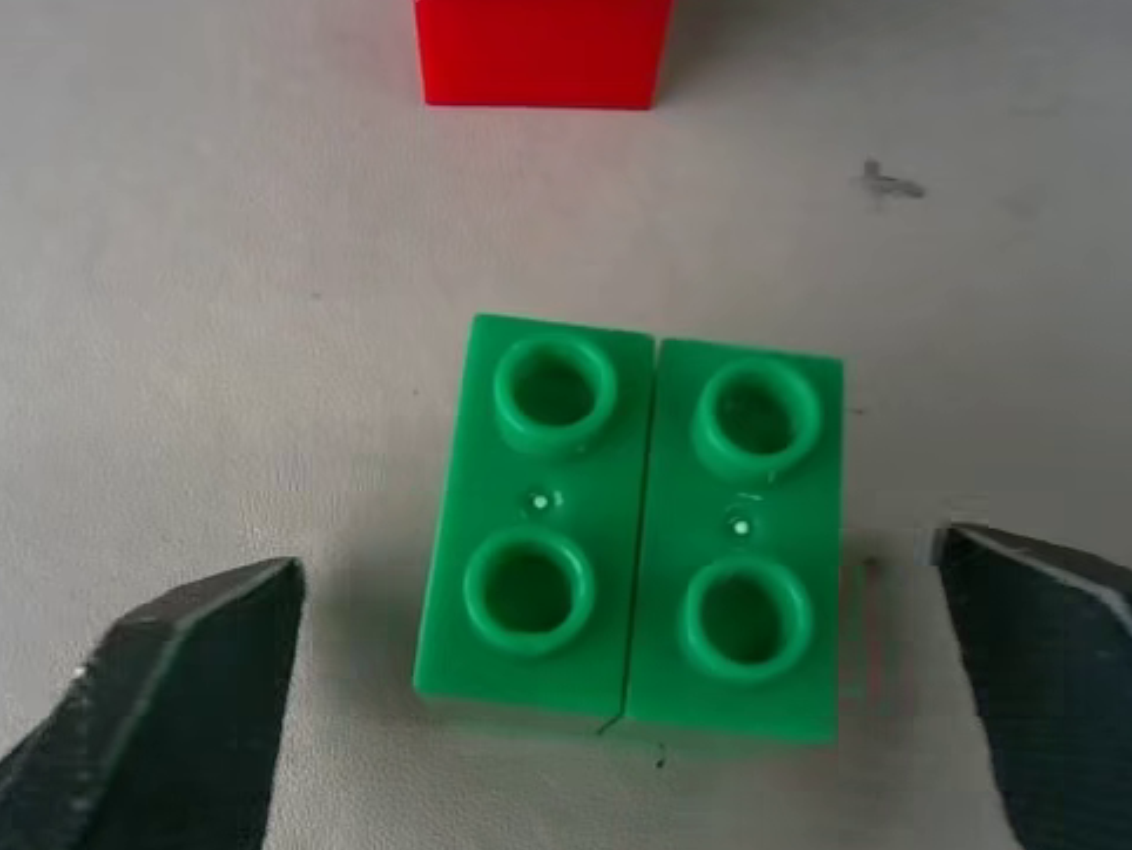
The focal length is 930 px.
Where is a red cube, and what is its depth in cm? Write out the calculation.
Location: (508, 34)
Endpoints: (419, 37), (663, 37)
Size in the image = 663 - 419 = 244 px
True size ≈ 3.0 cm
Distance from the camera = focal length · true size / size in the image = 930 · 3.0 / 244 = 11.4 cm
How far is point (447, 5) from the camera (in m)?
0.109
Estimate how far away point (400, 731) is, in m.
0.101
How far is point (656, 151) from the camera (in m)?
0.122
